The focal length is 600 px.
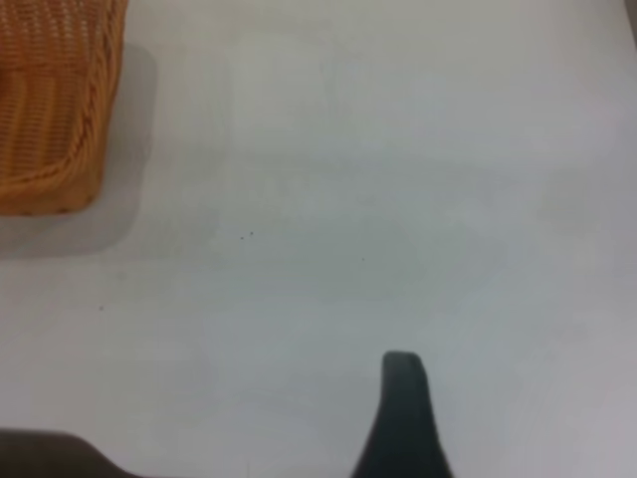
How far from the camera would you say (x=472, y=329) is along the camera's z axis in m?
0.441

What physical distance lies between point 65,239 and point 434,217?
284 mm

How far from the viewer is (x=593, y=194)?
49.4 cm

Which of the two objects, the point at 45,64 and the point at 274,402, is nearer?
the point at 274,402

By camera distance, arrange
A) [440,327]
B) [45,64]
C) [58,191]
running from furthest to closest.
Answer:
[45,64] > [440,327] > [58,191]

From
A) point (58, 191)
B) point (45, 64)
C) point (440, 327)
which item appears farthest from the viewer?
point (45, 64)

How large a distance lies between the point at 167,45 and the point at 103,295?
0.238 meters

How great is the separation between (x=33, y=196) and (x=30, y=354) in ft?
0.375

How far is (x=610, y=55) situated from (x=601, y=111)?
6.7 cm

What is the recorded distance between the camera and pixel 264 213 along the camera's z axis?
475 millimetres

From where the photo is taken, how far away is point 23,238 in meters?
0.458

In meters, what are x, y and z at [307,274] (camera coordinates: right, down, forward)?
(-0.005, 0.023, 0.454)

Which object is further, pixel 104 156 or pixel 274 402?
pixel 104 156

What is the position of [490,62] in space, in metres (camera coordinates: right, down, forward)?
(0.159, -0.163, 0.548)

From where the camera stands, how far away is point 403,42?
0.555 m

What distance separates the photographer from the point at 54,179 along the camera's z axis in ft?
1.219

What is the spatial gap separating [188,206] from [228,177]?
0.040 m

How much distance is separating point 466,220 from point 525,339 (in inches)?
3.97

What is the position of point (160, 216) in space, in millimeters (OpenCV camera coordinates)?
(-118, -21, 470)

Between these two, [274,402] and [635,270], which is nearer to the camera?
[274,402]

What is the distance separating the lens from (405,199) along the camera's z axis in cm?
48.5

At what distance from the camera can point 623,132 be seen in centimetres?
52.1

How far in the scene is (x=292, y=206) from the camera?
478 mm
